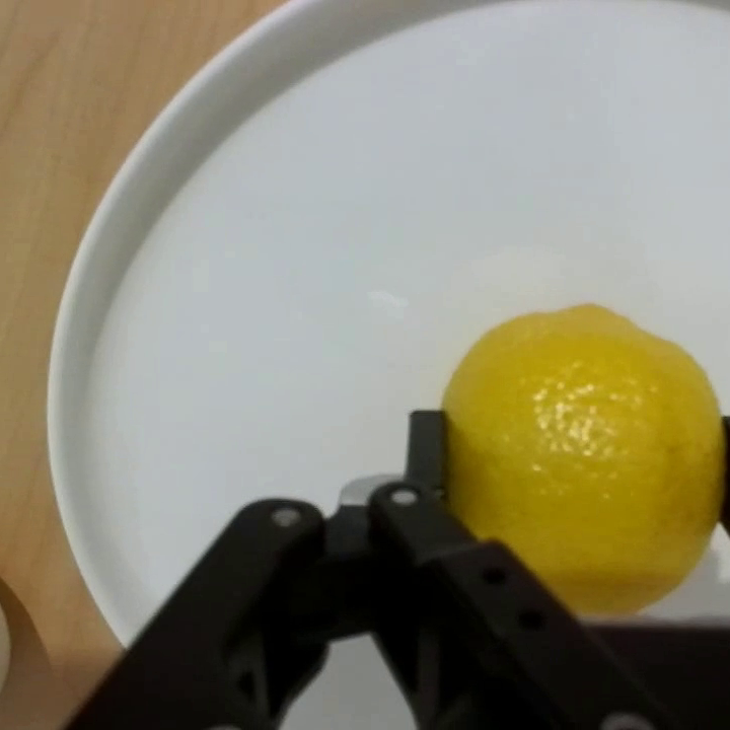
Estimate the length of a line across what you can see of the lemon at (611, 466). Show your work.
Real size ≈ 6.3 cm
Edge pixels: (466, 354), (707, 541)
Apparent size = √((707 - 466)² + (541 - 354)²) = 305 px
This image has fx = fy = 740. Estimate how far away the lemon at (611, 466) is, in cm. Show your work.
Depth = focal length × real size / apparent size = 740 × 6.3 / 305 = 15.3 cm
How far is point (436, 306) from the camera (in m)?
0.187
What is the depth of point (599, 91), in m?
0.168
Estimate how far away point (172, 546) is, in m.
0.204
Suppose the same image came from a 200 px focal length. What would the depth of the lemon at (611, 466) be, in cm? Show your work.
Depth = focal length × real size / apparent size = 200 × 6.3 / 305 = 4.1 cm
